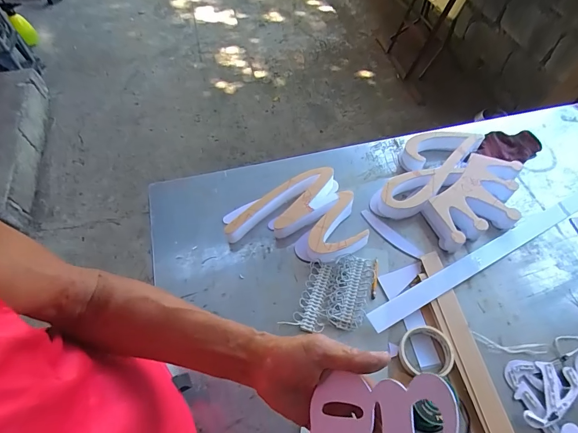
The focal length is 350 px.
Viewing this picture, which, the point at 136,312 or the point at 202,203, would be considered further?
the point at 202,203

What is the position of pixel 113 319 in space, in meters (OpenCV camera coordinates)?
(-0.185, 0.109, 0.378)

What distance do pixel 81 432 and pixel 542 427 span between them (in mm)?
657

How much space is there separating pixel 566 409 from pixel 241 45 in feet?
8.17

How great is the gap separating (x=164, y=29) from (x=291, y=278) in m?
2.33

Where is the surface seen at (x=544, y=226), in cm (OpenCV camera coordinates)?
(57.7, 2.2, 77.2)

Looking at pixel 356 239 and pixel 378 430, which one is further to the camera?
pixel 356 239

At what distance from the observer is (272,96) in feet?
7.02

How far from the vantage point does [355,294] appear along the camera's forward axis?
667 millimetres

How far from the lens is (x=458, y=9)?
202.8cm

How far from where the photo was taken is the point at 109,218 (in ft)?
5.58

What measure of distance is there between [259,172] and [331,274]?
12.21 inches

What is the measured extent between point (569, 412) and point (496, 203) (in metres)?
0.41

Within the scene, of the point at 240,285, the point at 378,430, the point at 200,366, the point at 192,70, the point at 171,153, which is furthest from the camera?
the point at 192,70

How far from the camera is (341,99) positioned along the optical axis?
2.13 m

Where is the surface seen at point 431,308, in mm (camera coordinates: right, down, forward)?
(272, 175, 659)

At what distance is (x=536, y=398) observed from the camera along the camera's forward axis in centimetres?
58.0

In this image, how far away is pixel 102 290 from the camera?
380 mm

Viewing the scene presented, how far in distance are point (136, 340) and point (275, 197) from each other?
444mm

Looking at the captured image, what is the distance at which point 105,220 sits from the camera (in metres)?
1.70

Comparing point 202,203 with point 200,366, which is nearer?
point 200,366

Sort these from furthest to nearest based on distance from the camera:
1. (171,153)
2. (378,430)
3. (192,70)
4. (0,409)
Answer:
1. (192,70)
2. (171,153)
3. (378,430)
4. (0,409)

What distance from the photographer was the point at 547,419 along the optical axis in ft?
1.82
